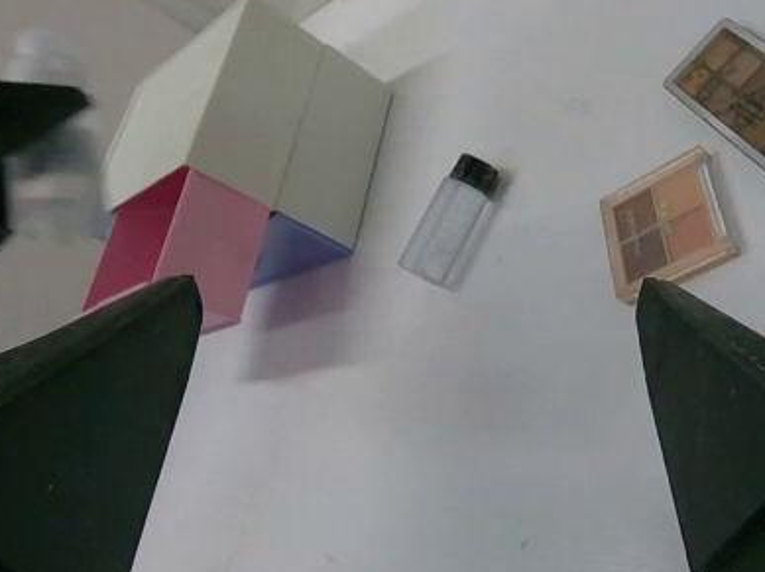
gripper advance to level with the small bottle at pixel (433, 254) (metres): 0.226
